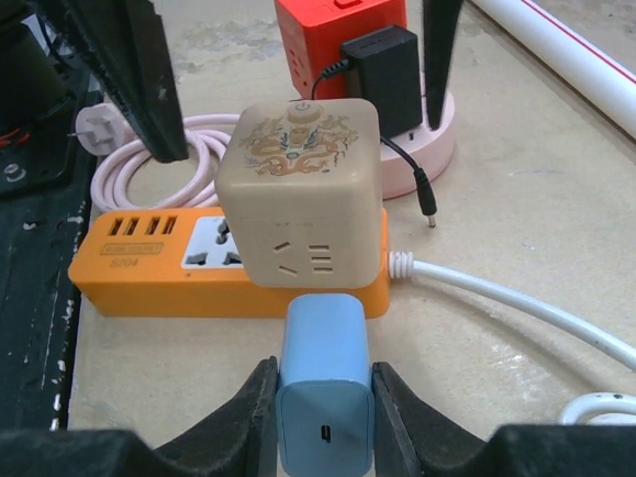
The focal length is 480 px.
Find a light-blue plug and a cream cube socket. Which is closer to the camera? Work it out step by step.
Light-blue plug: at (324, 400), depth ≈ 12.8 cm
Cream cube socket: at (298, 175), depth ≈ 16.1 cm
Compare the depths: 12.8 < 16.1
Closer: light-blue plug
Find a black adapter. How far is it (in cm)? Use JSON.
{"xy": [382, 54], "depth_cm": 23.1}
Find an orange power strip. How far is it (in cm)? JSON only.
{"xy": [140, 272], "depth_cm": 22.9}
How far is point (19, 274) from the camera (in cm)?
28.0
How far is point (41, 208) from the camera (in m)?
0.32
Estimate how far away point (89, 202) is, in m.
0.32
